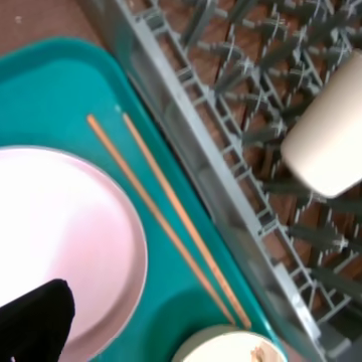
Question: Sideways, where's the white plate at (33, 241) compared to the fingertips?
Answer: 0.159 m to the left.

